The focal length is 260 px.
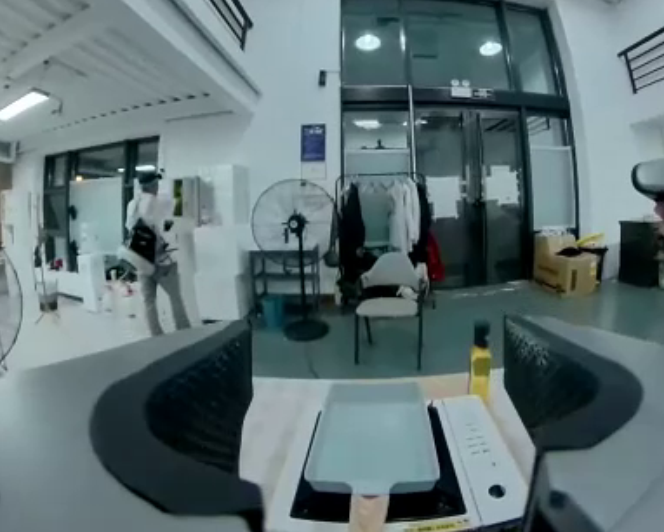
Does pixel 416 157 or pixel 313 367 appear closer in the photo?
pixel 313 367

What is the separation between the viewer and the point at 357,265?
3.403 m

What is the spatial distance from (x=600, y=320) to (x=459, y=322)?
147.1 cm

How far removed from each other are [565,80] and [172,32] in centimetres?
545.4

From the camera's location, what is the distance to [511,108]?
9.446 feet

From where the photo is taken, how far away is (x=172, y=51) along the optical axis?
148.4cm

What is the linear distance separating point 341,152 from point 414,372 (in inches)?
104.74

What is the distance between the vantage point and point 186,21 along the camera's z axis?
142.7cm

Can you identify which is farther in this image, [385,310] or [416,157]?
[416,157]

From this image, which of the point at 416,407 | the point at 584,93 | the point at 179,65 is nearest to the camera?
the point at 416,407

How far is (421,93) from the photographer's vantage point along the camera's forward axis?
297.1 centimetres

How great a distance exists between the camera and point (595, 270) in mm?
2325

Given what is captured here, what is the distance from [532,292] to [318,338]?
269.2 cm

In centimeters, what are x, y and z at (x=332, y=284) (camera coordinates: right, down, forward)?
(0.9, 23.6, 346.9)

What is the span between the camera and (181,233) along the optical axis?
9.661 feet

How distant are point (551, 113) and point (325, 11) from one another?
3997 mm

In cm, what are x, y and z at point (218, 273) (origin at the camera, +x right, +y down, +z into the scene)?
(-128.4, 12.0, 300.9)

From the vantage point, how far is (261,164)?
3164 mm

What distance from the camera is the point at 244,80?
2.554m

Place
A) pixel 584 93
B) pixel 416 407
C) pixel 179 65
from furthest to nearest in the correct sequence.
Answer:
pixel 584 93 → pixel 179 65 → pixel 416 407

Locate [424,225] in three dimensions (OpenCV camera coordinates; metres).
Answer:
(1.062, -0.445, 2.864)

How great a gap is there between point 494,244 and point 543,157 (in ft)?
5.474

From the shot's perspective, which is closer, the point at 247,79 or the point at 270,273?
the point at 247,79
